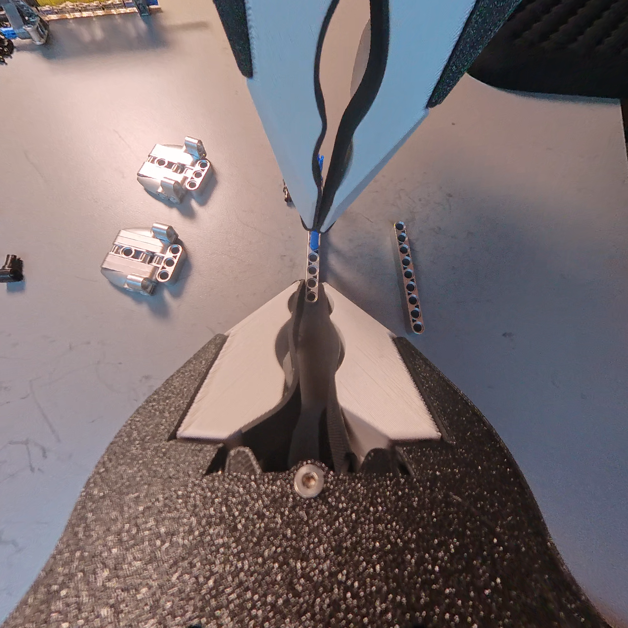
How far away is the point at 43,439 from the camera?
0.416ft

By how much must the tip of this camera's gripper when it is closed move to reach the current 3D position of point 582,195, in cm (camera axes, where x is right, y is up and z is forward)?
(19.2, 7.0, 3.6)

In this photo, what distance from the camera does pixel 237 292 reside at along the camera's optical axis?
0.503ft

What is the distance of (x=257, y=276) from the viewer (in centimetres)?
15.7

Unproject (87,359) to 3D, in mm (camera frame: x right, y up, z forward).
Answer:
(-118, -24, 138)

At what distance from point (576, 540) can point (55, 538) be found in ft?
0.804

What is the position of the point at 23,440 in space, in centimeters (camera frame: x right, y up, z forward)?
(-13.9, -6.0, 12.6)

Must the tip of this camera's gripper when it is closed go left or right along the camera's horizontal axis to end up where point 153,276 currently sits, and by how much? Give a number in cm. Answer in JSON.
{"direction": "left", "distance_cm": 8.9}

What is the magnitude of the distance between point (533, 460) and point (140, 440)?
18.1 cm

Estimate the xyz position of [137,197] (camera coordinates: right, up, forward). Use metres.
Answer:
(-0.110, 0.073, 0.165)

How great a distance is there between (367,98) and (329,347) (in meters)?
0.109

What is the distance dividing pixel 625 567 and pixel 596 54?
335mm

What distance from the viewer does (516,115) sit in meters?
0.206

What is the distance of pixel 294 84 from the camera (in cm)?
8.1

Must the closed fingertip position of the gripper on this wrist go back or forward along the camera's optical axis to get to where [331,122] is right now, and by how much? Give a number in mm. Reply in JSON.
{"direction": "forward", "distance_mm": 40}

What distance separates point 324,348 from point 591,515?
0.159 metres

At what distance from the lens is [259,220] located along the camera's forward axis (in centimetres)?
16.7

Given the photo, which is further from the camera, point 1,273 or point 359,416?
point 1,273

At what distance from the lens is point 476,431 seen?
0.066m

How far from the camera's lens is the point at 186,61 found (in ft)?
0.647

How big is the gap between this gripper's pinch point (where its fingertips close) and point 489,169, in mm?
160

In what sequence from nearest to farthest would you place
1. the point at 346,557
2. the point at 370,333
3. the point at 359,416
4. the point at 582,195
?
the point at 346,557
the point at 359,416
the point at 370,333
the point at 582,195

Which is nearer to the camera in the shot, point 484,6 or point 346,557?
point 346,557

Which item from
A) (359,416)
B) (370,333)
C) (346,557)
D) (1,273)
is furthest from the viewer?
(1,273)

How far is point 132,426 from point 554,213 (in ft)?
0.859

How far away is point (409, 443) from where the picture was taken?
0.064 meters

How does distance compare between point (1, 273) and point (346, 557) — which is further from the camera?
point (1, 273)
